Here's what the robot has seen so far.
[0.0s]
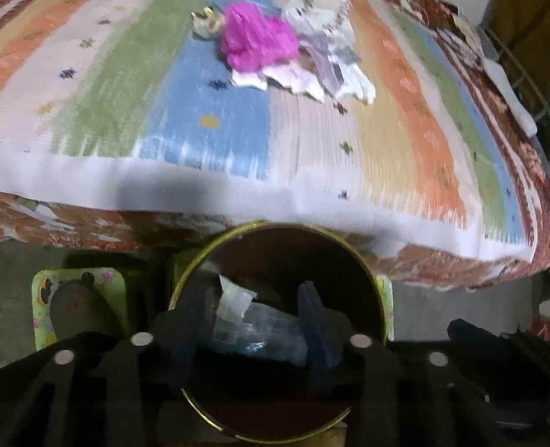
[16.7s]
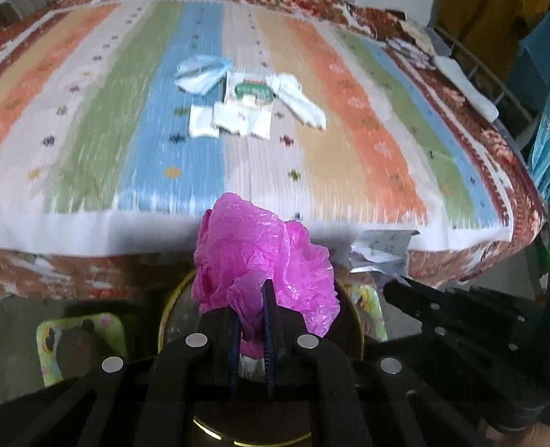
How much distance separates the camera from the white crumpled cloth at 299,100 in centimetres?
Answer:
About 41.3 cm
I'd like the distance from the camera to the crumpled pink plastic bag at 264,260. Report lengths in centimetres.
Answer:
About 12.8 cm
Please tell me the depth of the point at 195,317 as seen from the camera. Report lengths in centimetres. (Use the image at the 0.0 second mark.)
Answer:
About 9.1 cm
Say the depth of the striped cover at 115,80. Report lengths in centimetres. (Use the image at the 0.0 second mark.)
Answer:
About 22.4 cm
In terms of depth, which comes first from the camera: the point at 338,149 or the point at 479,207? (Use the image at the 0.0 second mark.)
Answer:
The point at 338,149
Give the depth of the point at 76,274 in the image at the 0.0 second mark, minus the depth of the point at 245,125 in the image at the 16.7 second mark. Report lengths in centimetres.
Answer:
6.2 cm
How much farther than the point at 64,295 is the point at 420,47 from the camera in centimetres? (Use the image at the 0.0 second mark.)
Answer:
About 20.6 cm
